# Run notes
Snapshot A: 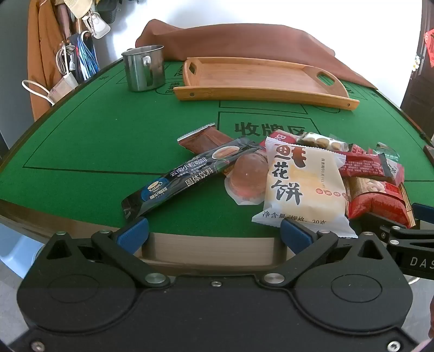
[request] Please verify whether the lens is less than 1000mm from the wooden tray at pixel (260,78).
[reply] yep
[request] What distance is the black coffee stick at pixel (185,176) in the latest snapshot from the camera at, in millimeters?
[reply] 189mm
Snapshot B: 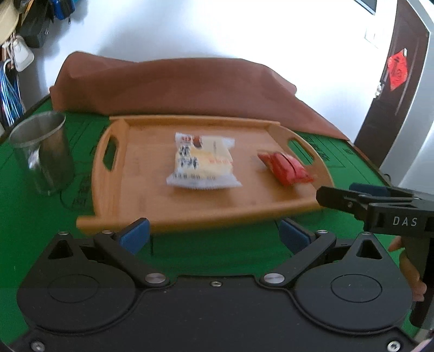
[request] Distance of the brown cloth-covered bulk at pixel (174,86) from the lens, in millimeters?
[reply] 450mm
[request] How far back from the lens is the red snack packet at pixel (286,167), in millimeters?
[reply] 283mm
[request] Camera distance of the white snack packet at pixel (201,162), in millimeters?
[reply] 268mm
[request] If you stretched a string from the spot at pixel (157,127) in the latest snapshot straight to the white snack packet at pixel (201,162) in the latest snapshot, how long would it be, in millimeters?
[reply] 161mm
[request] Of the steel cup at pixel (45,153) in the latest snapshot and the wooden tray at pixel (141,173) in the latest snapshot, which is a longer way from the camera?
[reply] the wooden tray
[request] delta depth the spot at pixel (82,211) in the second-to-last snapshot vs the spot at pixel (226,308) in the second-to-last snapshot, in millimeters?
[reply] 130mm
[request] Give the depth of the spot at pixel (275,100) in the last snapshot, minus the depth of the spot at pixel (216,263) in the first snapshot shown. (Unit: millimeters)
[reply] 390mm
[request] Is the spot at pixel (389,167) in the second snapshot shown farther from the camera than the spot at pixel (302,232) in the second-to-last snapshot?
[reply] yep
